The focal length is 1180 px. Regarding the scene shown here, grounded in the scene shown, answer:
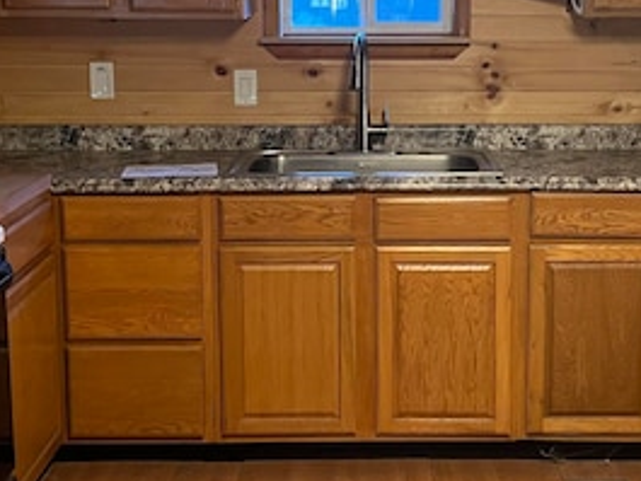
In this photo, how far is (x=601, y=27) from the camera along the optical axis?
12.4 ft

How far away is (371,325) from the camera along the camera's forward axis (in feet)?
11.2

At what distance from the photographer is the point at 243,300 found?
3.41 m

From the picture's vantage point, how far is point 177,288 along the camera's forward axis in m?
3.41

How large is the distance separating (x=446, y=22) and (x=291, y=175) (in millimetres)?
792

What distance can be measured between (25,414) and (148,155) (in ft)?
3.36

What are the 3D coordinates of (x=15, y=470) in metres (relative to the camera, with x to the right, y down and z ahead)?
(-0.74, 0.56, 2.94)

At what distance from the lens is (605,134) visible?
150 inches

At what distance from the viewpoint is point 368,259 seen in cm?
338

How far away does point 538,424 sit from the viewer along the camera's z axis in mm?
3450

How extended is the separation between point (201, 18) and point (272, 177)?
0.60m

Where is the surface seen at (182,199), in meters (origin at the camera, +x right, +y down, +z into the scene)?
(-0.39, -0.12, 3.35)

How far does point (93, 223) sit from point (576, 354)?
1.43 meters

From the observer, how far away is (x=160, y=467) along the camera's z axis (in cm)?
355

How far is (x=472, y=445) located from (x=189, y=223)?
1076mm

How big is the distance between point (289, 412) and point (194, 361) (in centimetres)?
31

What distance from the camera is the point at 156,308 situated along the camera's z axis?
3419 millimetres

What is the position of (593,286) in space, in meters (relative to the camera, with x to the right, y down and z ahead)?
(0.78, 0.13, 3.36)
